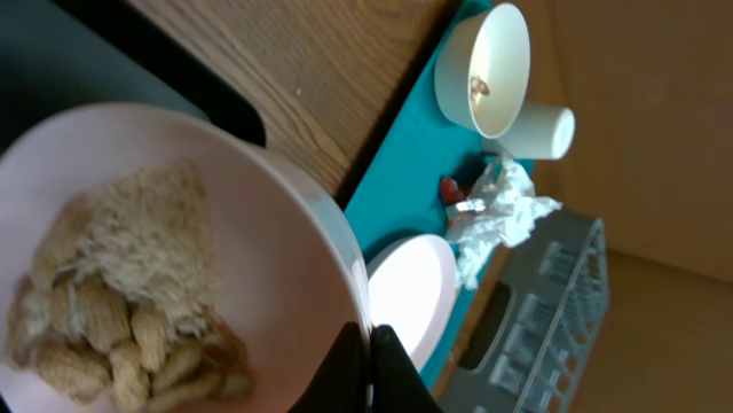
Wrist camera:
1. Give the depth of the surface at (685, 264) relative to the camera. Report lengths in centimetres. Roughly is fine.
approximately 94 cm
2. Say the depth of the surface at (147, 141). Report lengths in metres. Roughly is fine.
approximately 0.11 m
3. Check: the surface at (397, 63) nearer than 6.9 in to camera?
no
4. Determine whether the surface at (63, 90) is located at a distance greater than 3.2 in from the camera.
yes
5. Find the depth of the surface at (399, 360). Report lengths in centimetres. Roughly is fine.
approximately 7 cm
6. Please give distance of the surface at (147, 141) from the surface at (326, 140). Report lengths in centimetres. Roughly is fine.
approximately 18 cm
